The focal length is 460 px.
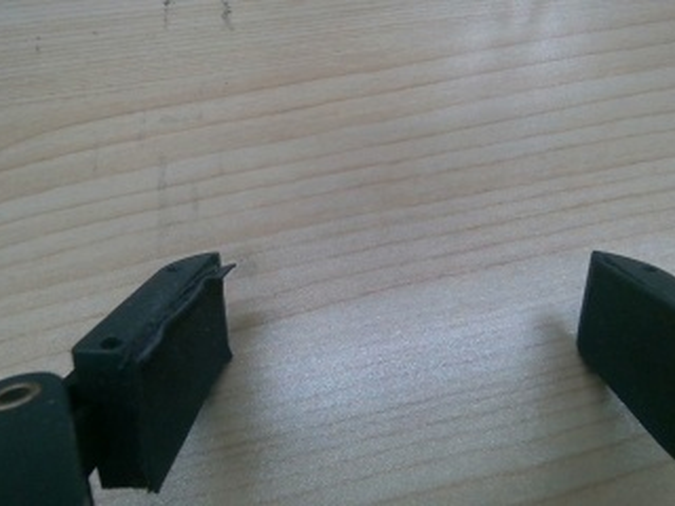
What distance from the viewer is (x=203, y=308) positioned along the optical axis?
81 mm

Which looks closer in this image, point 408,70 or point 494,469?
point 494,469

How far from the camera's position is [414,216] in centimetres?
12.2

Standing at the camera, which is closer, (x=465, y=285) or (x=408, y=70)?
(x=465, y=285)

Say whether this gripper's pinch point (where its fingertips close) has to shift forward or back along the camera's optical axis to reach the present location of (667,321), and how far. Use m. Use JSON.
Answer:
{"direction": "back", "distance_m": 0.043}

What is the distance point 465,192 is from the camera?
125 mm

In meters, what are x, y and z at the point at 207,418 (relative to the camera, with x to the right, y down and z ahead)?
(-0.028, 0.036, 0.101)

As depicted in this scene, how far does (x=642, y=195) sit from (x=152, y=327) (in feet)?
0.41

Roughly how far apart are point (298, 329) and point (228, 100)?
0.08 meters

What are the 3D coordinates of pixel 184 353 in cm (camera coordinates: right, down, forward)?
(-2.5, 1.6, 7.5)

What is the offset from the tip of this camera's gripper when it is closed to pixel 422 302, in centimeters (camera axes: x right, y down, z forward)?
(0.7, 0.6, -0.1)

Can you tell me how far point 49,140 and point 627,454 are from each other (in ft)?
0.56

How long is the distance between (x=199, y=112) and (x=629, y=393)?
131mm

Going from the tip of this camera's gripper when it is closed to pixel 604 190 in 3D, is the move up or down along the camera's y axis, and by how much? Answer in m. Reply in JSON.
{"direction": "up", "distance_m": 0.024}

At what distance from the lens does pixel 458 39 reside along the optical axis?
0.498 ft

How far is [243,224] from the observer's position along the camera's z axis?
0.402 ft

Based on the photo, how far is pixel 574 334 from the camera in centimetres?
10.7

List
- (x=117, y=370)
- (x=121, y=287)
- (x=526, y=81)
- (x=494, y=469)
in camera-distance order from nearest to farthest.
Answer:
(x=117, y=370), (x=494, y=469), (x=121, y=287), (x=526, y=81)

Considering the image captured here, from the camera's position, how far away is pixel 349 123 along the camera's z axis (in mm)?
137

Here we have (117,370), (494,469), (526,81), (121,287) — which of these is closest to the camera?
(117,370)

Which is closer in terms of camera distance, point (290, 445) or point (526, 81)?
point (290, 445)

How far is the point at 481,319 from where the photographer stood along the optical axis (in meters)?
0.11

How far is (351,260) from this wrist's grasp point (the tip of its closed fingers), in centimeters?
1.3

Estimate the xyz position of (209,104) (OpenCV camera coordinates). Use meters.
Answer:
(-0.039, -0.046, 0.142)

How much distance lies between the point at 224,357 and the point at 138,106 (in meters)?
0.09

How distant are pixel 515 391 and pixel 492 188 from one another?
0.06 metres

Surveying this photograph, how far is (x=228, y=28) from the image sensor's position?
0.518 ft
